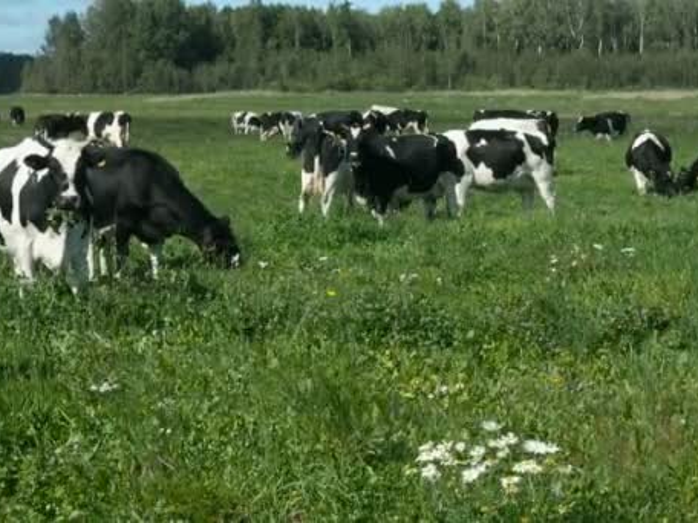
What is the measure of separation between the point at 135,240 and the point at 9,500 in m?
11.7

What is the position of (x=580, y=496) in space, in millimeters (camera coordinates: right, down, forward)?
(860, 872, 4577)

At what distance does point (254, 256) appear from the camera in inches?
563

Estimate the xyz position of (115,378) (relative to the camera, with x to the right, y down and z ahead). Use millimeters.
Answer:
(-1236, 620, 6582)

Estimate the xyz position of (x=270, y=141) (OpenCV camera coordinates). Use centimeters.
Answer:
(-324, -494, 5095)

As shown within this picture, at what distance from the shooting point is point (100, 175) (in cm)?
1375

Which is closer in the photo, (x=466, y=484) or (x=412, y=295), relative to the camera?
(x=466, y=484)

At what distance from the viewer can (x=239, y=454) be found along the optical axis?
17.4ft

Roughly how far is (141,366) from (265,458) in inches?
75.3

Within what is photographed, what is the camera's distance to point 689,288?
418 inches

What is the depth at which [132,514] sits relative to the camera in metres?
4.72

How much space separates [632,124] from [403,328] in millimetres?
57120

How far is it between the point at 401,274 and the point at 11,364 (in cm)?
534

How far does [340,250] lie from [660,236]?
12.4 ft

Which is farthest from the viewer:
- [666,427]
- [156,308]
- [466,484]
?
[156,308]

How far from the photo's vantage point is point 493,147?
2183 cm

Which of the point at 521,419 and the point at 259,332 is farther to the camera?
the point at 259,332

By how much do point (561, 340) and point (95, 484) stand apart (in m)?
3.99

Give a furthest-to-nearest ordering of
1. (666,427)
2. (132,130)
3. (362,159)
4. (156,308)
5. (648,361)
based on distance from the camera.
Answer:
(132,130) > (362,159) > (156,308) > (648,361) > (666,427)

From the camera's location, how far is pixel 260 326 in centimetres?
836

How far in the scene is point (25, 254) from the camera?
11322 millimetres

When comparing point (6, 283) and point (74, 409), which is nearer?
point (74, 409)

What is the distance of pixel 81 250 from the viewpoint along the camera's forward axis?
11.1 metres
